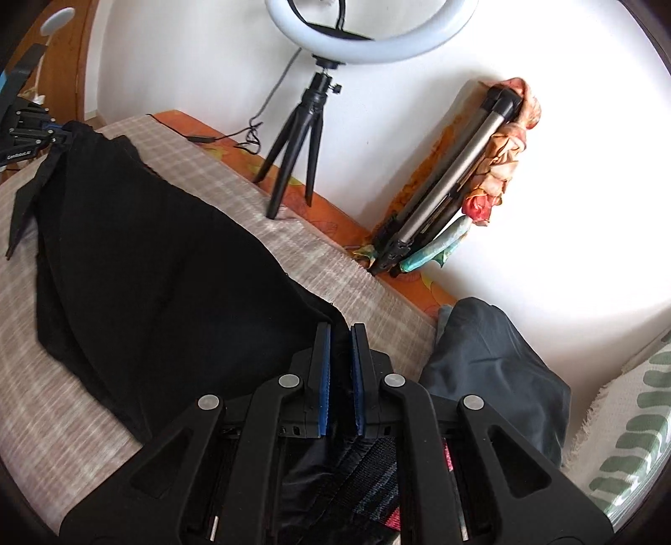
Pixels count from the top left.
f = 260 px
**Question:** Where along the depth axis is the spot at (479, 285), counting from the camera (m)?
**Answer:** 0.368

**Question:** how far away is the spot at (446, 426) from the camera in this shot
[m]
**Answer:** 0.061

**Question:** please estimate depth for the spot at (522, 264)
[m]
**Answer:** 0.311

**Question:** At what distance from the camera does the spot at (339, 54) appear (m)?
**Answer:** 0.204

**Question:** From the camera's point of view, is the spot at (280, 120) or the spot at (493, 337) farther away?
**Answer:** spot at (280, 120)

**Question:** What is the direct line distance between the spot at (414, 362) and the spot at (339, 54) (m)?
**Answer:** 0.358

